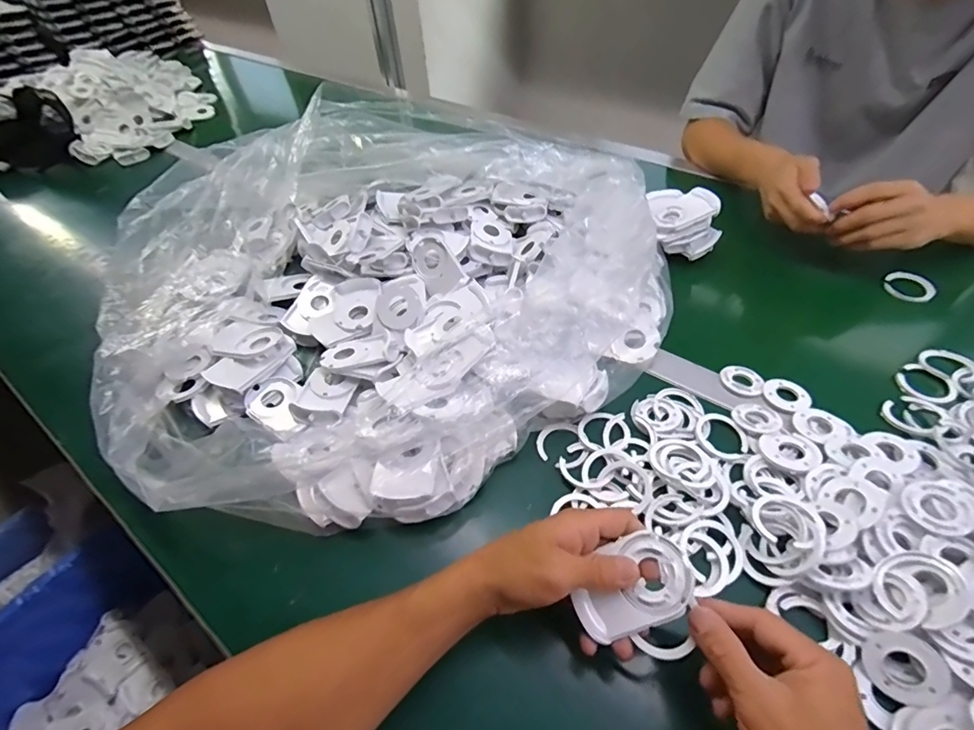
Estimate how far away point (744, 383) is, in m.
0.509
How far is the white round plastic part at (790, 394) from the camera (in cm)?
49.0
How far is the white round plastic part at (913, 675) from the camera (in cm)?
32.3
